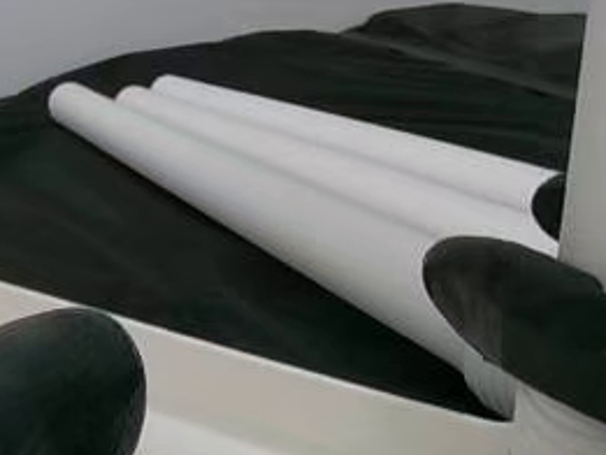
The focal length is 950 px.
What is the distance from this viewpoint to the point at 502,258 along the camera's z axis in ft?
0.672

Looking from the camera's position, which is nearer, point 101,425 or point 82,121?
point 101,425

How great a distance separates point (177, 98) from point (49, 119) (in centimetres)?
7.7

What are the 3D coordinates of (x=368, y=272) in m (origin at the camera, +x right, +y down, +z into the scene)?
(0.023, 0.016, 0.332)

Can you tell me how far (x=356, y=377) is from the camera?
309mm

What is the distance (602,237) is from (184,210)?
0.271 metres

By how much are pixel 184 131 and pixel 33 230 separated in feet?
0.320

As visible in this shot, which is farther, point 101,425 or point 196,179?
point 196,179

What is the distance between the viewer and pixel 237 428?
0.894ft

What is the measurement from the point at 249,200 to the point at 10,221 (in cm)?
11.2

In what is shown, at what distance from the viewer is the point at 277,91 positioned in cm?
56.1

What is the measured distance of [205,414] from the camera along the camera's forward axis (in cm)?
27.8

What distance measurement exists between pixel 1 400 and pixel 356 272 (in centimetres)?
26.7

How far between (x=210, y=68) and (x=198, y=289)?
26.0 centimetres

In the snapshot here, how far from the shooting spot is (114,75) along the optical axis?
0.575 meters

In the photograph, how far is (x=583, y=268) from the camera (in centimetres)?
19.4

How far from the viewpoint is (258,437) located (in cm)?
26.9

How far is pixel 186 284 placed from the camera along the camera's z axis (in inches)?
14.55

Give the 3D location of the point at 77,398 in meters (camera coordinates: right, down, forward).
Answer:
(-0.020, 0.015, 0.083)

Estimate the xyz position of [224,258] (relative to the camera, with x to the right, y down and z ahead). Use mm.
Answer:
(-33, 14, 389)
